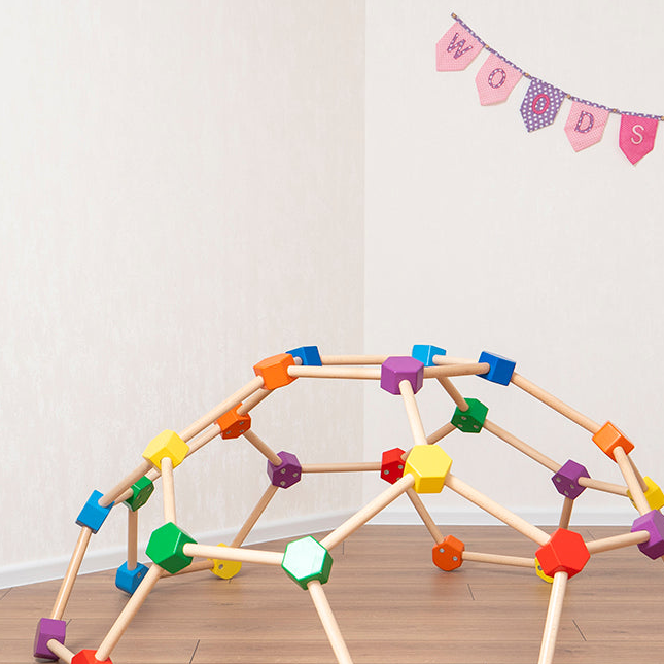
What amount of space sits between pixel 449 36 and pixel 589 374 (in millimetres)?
1120

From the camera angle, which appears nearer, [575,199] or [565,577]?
[565,577]

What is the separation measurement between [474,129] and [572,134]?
30cm

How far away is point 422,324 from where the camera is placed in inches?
116

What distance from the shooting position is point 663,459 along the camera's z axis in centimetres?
292

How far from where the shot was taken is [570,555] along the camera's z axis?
4.87 ft

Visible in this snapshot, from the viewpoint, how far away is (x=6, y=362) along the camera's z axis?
2.31m

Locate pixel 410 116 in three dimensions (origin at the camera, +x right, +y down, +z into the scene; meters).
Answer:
(0.24, -0.66, 2.98)

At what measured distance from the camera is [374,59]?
9.83 feet

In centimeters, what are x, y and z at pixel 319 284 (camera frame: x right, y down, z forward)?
(-4, -14, 287)

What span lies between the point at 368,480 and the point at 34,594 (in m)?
1.12

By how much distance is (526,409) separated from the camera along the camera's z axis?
2.93 metres

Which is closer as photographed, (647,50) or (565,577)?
(565,577)

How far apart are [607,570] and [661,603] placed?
321 mm

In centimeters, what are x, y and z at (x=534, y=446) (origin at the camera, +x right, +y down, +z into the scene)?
(62, 35, 294)

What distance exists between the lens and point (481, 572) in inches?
93.4

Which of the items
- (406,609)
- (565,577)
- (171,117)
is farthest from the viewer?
(171,117)

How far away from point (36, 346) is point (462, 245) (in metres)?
1.30

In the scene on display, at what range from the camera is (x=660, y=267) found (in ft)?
9.62

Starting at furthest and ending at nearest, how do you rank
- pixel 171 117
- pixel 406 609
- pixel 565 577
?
pixel 171 117 > pixel 406 609 > pixel 565 577

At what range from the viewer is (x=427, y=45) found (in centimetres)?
297

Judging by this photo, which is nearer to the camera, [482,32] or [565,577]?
[565,577]

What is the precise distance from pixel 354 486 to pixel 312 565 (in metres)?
1.53
